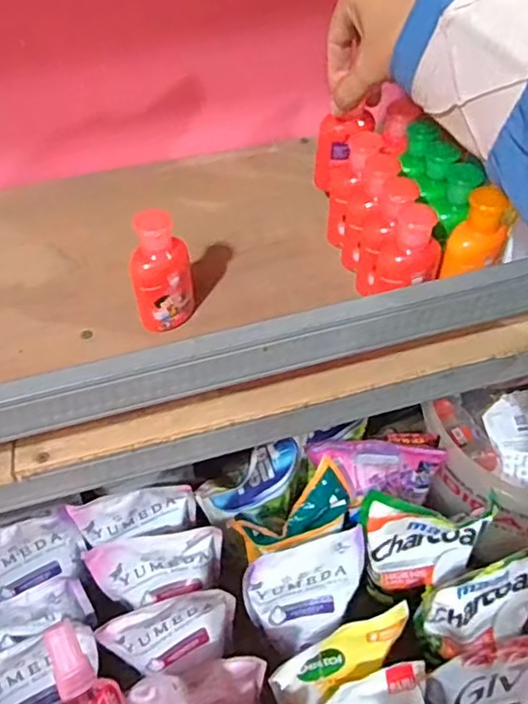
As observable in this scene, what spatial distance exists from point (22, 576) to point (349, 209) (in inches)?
20.53

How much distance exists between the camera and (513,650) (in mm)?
541

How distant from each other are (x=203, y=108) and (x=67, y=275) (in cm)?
20.4

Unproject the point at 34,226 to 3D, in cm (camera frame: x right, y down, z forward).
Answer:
(-19.7, -10.7, 52.4)

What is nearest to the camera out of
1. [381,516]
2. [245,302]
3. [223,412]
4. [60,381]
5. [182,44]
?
[60,381]

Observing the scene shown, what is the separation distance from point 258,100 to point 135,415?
1.089 ft

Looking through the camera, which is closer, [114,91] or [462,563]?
[114,91]

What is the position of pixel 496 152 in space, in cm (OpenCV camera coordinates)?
(13.0, -11.1, 35.0)

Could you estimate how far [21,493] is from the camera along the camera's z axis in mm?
386

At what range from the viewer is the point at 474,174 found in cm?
41.1

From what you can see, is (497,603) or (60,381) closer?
(60,381)

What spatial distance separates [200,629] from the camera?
2.047ft

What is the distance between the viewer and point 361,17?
1.264ft

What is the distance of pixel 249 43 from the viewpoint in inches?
21.09

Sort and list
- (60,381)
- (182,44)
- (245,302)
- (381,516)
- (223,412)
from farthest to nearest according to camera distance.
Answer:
(381,516), (182,44), (245,302), (223,412), (60,381)

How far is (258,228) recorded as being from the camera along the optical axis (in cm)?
52.5

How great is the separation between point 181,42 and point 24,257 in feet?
0.729

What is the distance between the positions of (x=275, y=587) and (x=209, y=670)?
10.1cm

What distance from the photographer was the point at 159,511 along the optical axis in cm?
68.2

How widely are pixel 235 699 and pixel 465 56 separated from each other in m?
0.554

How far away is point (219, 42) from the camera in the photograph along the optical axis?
52.9cm

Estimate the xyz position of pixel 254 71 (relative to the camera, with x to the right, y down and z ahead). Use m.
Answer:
(-0.009, -0.249, 0.552)

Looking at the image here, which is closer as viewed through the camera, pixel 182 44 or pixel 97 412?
pixel 97 412
